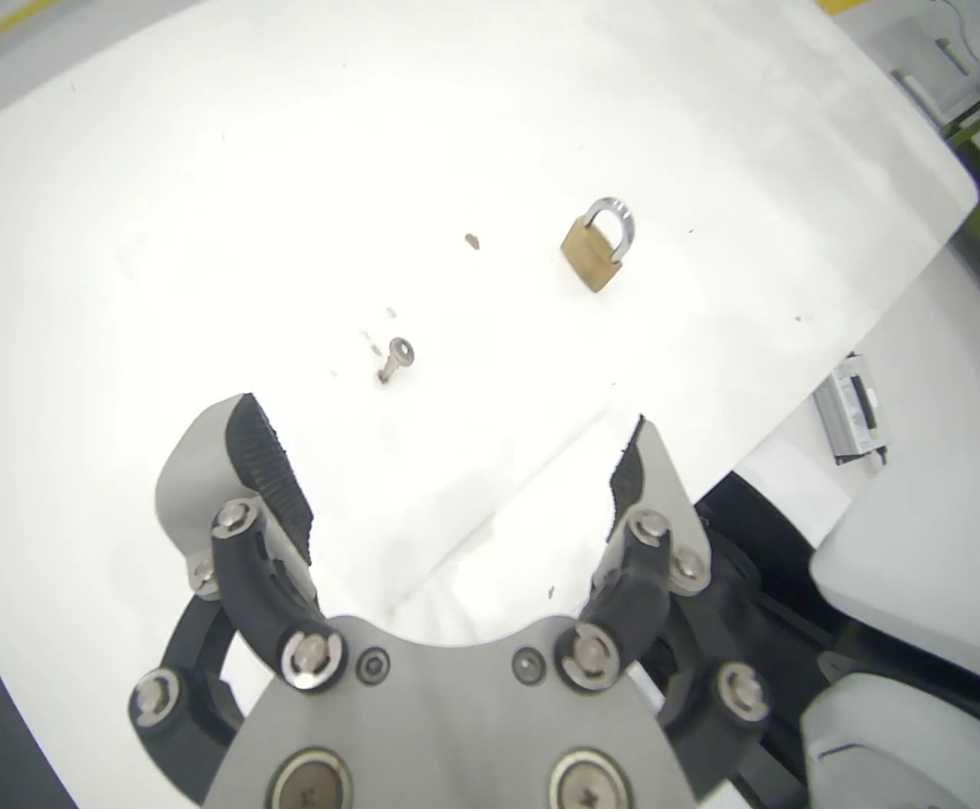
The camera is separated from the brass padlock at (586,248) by 0.248 m.
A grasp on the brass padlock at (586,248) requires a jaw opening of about 0.041 m.
